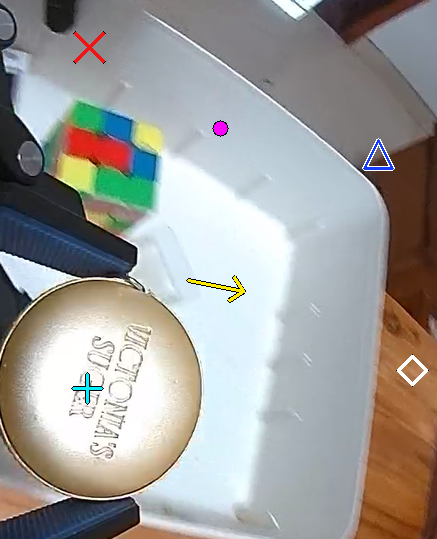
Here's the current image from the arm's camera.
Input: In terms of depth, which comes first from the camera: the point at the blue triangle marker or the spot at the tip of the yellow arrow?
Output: The spot at the tip of the yellow arrow
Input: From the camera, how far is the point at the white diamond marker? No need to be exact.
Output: Approx. 467 mm
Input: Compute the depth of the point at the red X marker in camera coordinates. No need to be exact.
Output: Approx. 275 mm
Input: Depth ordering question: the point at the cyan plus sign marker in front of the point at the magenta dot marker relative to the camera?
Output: Yep
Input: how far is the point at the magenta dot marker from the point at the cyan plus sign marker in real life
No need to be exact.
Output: Approx. 248 mm
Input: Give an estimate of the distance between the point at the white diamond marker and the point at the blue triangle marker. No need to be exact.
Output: Approx. 1649 mm
